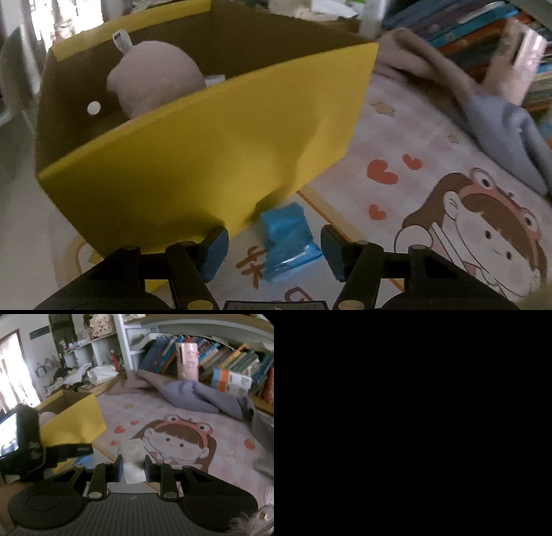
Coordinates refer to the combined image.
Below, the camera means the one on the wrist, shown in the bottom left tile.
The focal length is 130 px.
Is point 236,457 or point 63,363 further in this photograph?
point 63,363

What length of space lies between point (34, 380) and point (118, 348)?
2.165 meters

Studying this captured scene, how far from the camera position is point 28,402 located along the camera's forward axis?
6.818 feet

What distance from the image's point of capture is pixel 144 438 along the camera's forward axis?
0.318 metres

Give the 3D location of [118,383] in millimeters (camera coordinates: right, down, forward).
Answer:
(-61, -201, 549)

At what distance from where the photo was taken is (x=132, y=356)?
0.591m

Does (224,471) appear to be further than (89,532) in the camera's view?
Yes

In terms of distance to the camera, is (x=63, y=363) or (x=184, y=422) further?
(x=63, y=363)

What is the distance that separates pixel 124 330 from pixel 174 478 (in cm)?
64.3

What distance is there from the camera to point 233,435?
25.5 centimetres

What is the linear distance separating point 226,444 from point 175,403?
0.207 meters

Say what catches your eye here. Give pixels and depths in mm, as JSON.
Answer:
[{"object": "white pouch", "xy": [132, 459], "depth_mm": 132}]

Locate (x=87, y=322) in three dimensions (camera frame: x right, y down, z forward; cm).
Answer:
(-45.9, -107.5, 91.3)

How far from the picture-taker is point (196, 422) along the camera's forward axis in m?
0.324

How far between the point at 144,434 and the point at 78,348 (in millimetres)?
1123

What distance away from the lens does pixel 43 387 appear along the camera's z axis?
2126 millimetres

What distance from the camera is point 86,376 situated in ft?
2.520

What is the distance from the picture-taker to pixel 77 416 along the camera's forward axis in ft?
0.937
